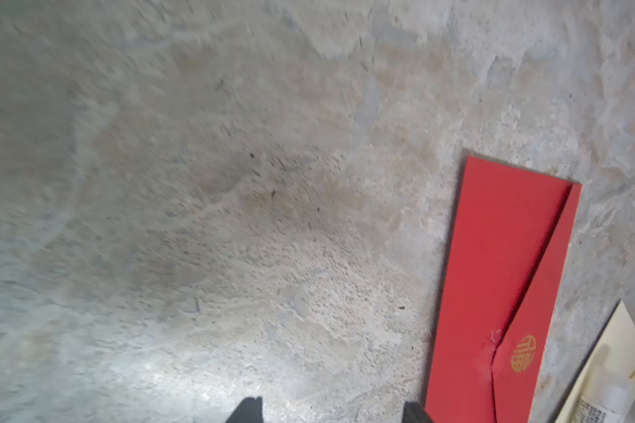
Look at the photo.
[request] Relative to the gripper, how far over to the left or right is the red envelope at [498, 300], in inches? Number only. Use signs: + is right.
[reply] +4.2
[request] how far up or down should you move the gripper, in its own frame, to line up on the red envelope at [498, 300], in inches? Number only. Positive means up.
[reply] -1.3
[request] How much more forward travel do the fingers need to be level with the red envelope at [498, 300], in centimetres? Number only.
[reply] 9.3
